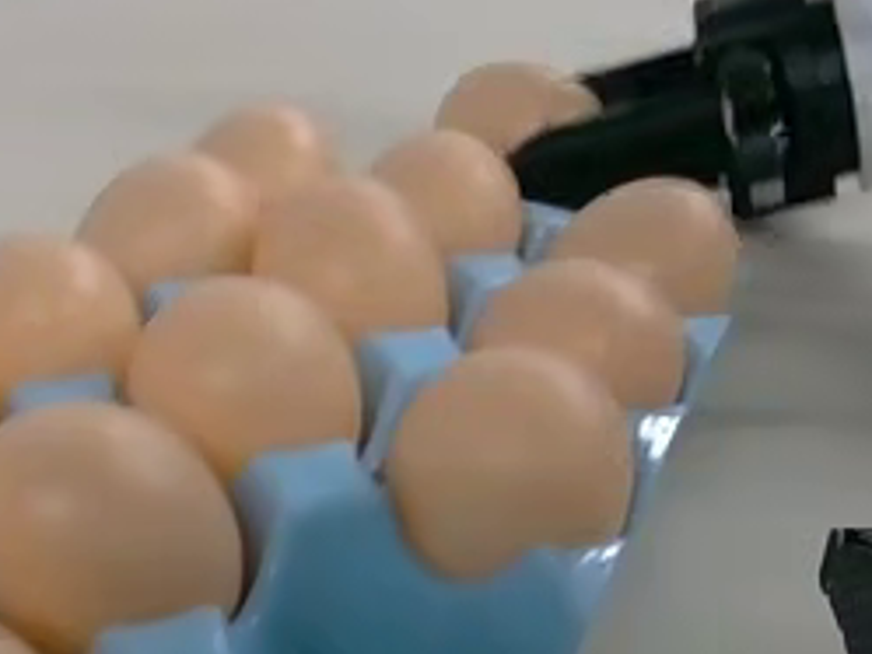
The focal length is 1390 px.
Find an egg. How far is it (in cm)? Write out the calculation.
Position in the image: (516, 452)
Endpoints: (391, 491), (626, 422)
Apparent size = √((626 - 391)² + (491 - 422)²) = 245 px
Physical size ≈ 4.1 cm
Depth = focal length × physical size / apparent size = 1390 × 4.1 / 245 = 23.3 cm
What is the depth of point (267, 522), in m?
0.215
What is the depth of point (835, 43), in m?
0.342
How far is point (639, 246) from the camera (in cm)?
29.4
